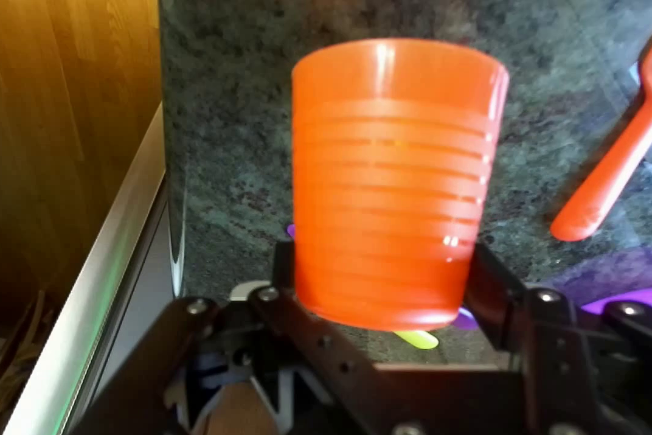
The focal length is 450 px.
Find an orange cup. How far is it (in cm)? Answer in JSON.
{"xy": [391, 182], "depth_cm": 12.7}
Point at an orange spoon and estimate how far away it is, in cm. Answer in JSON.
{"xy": [604, 179], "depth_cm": 21.5}
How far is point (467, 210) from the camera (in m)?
0.14
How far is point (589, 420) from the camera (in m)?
0.07
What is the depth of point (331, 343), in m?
0.09
